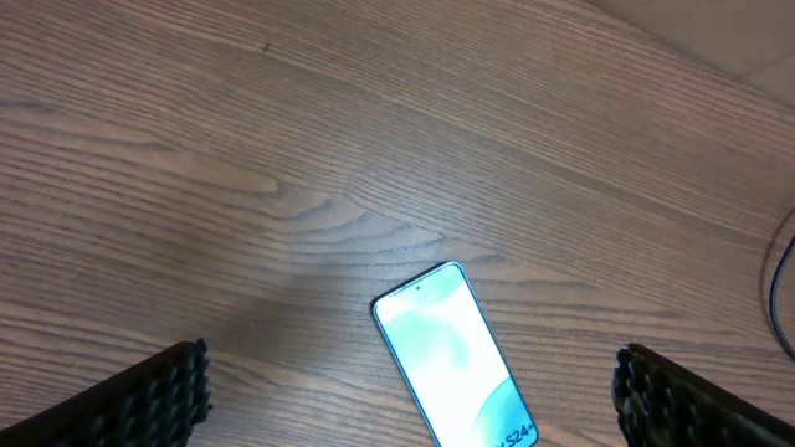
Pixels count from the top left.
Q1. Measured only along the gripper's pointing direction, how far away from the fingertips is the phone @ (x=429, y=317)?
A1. roughly 16.6 centimetres

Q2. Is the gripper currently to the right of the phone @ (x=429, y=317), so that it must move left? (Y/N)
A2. N

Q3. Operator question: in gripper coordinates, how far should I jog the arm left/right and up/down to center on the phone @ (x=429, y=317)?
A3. right: 2.3 centimetres; down: 12.0 centimetres

